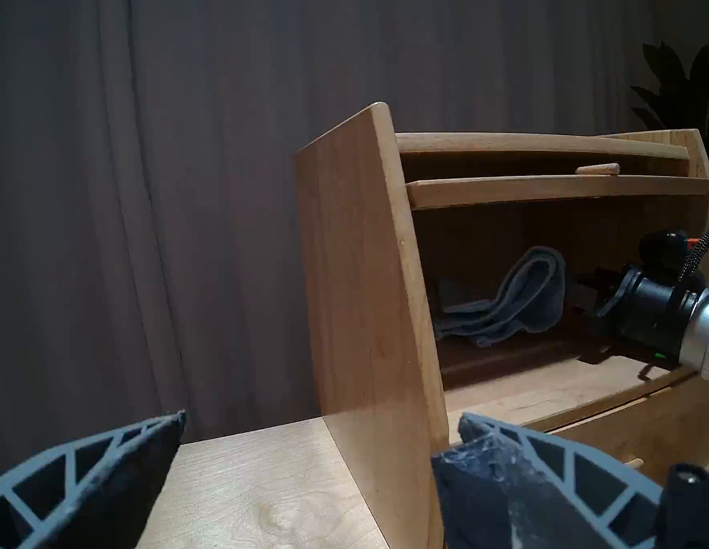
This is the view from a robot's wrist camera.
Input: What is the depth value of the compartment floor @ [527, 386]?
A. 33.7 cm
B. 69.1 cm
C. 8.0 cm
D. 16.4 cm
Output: A
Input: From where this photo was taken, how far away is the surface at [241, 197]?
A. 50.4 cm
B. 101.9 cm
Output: B
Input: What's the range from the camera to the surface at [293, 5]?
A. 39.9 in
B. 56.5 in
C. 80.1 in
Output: A
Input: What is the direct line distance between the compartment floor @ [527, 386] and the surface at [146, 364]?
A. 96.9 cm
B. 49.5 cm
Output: A
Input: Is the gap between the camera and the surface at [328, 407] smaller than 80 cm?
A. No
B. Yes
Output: B
